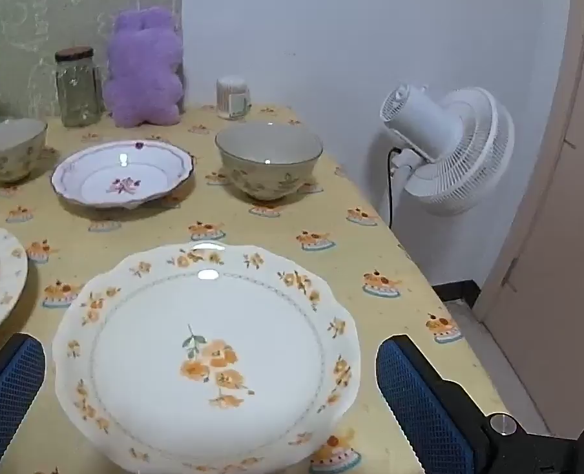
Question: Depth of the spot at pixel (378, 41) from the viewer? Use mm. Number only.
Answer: 785

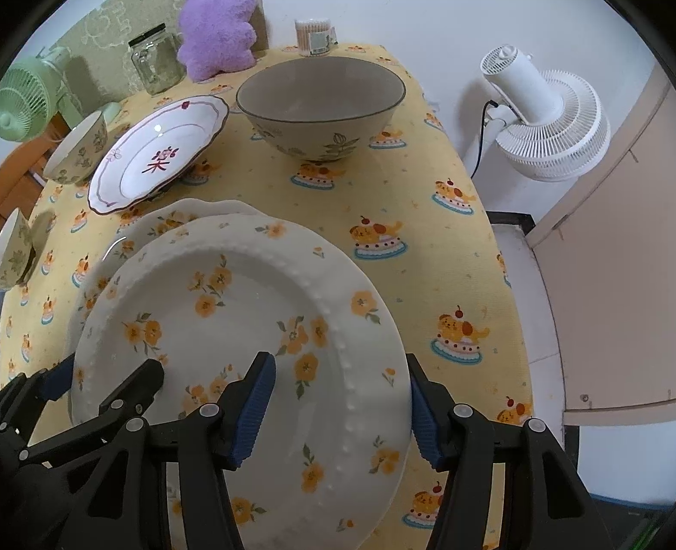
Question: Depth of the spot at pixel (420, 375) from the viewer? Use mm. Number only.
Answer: 95

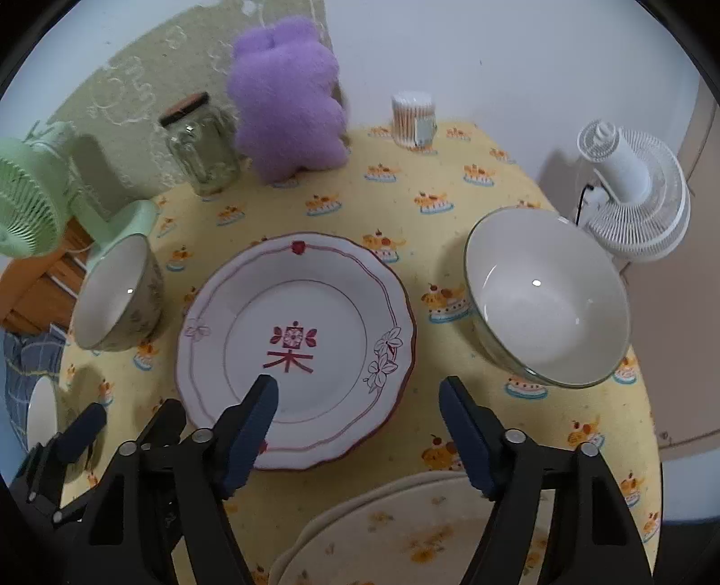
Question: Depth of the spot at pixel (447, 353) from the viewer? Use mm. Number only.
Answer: 192

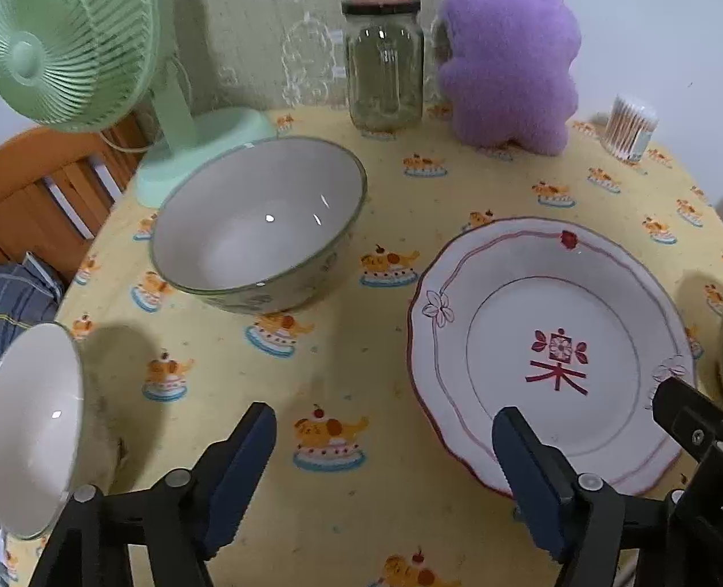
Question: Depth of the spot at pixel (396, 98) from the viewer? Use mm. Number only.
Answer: 299

